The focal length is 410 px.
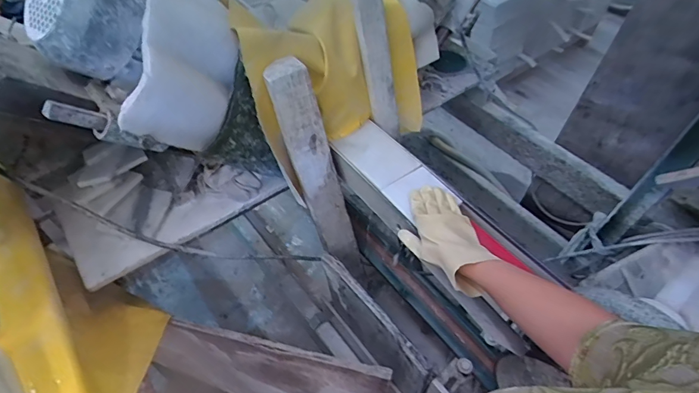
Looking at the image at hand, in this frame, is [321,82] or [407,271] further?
[407,271]

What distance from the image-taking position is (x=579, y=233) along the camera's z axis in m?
1.068

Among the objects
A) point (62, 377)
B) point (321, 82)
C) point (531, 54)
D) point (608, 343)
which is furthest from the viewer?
point (531, 54)

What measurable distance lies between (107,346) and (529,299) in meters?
0.615

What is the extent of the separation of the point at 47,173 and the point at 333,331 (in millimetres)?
775

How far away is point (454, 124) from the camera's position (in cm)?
192.7

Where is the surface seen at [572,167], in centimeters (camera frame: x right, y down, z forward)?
(67.3, -8.7, 122.7)

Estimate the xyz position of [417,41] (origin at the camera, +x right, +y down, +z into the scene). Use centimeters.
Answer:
(13.3, -30.4, 79.8)

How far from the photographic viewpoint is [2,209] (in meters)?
0.679

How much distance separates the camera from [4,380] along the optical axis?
464 millimetres

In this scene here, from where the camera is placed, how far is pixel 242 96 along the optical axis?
2.083 feet

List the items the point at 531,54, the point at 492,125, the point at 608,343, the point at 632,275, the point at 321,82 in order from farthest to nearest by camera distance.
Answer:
the point at 531,54 → the point at 492,125 → the point at 632,275 → the point at 321,82 → the point at 608,343

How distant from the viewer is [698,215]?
1.011m

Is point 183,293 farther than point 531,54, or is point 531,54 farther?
point 531,54

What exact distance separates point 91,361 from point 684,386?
68.4cm

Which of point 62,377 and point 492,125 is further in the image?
point 492,125

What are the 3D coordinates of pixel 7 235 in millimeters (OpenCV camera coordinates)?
(-537, 61, 639)

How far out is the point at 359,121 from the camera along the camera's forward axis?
0.797m

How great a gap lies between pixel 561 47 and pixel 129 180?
7.877ft

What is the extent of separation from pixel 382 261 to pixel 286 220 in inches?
29.94

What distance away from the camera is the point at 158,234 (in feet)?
2.330

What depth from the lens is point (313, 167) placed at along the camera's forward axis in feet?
2.393

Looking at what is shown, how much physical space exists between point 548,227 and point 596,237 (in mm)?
409
